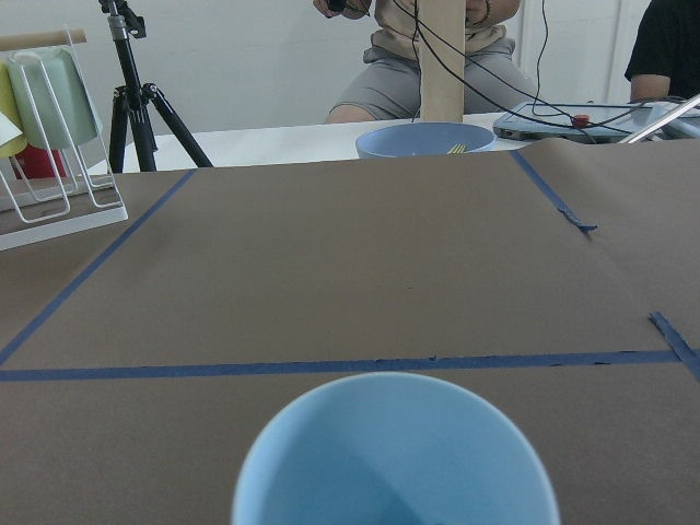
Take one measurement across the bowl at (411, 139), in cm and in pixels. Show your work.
Real span ~ 19.7 cm
Edges: (355, 142), (493, 134)
Apparent span = sqrt((493 - 355)**2 + (142 - 134)**2) = 138 px
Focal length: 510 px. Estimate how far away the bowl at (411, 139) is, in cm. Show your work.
Depth = focal length * real span / apparent span = 510 * 19.7 / 138 = 72.8 cm
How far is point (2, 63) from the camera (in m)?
0.461
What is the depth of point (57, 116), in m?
0.484
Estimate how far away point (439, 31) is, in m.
1.104
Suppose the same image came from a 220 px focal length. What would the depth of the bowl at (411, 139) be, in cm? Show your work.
Depth = focal length * real span / apparent span = 220 * 19.7 / 138 = 31.4 cm
